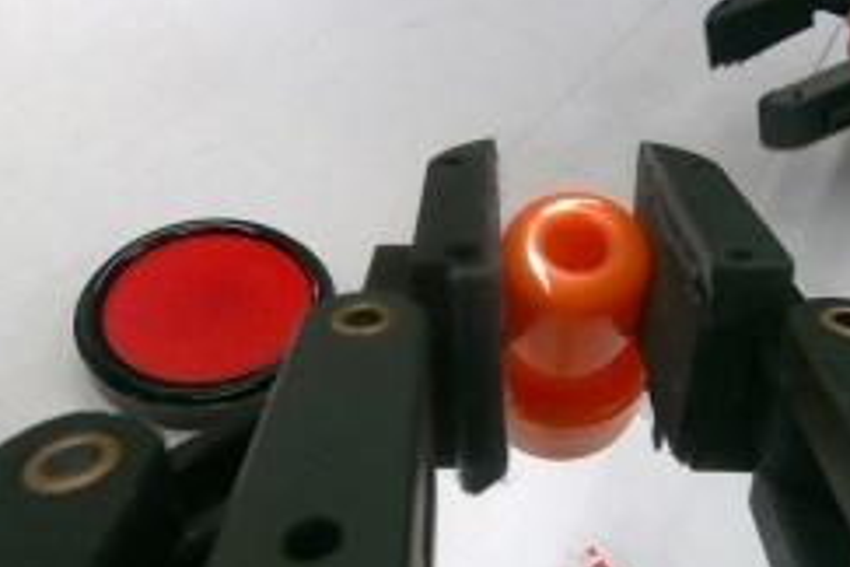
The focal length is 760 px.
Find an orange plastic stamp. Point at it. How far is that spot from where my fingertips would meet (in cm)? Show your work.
Where the fingertips would meet: pixel (548, 247), depth: about 10.8 cm
Orange plastic stamp: pixel (578, 257), depth: about 10.4 cm
Ahead = object depth - fingertip depth = 10.4 - 10.8 = -0.4 cm
Right of the fingertips: about 0.4 cm
Down from the fingertips: about 0.1 cm
Straight-line distance = sqrt(ahead^2 + right^2 + down^2) = sqrt((-0.4)^2 + 0.4^2 + 0.1^2) = 0.6 cm
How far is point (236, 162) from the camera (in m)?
0.273
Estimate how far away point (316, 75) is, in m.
0.319
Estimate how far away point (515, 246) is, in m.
0.100
